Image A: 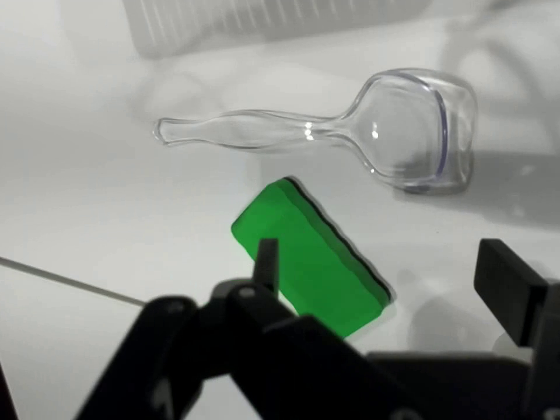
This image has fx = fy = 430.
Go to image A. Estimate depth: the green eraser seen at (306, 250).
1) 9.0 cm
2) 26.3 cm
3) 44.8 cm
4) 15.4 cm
2
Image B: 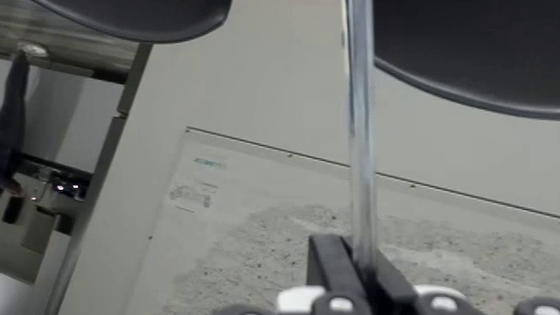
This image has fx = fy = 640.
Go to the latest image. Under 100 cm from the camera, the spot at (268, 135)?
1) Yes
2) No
2
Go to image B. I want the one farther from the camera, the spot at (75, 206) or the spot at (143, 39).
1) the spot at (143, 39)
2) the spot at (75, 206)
2
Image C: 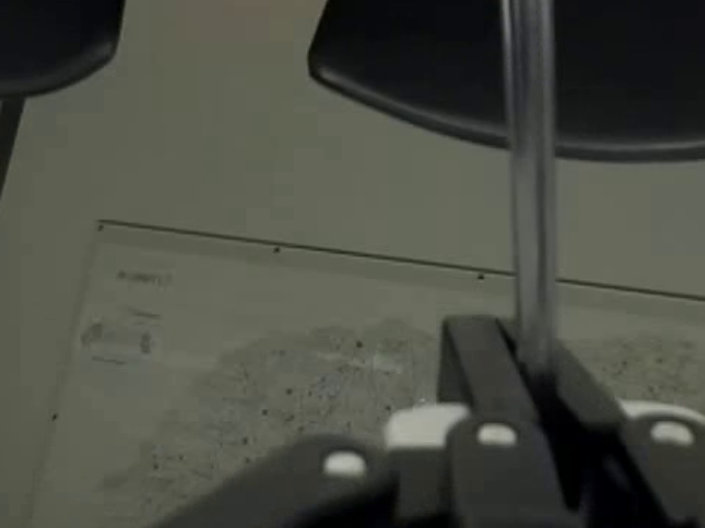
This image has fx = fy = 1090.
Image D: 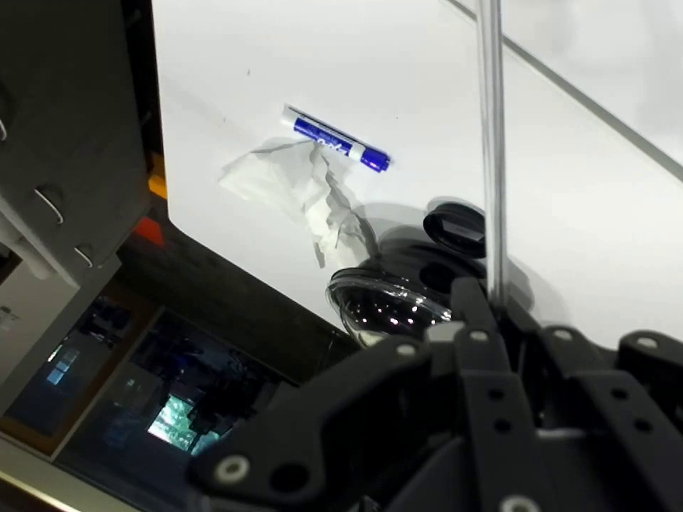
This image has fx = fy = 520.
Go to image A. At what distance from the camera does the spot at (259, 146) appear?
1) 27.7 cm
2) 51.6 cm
1
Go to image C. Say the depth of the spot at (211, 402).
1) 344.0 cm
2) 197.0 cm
2
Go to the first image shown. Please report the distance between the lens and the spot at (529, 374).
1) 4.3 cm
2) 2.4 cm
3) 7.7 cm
3
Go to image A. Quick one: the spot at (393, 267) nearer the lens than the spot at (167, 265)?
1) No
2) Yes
2
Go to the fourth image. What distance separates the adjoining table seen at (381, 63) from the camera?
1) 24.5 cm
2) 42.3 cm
2
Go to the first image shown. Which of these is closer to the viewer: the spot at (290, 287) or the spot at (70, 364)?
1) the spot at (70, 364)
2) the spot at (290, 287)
2
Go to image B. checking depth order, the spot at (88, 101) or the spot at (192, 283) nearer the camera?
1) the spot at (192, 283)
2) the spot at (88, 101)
1
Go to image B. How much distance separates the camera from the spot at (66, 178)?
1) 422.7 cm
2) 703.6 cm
1
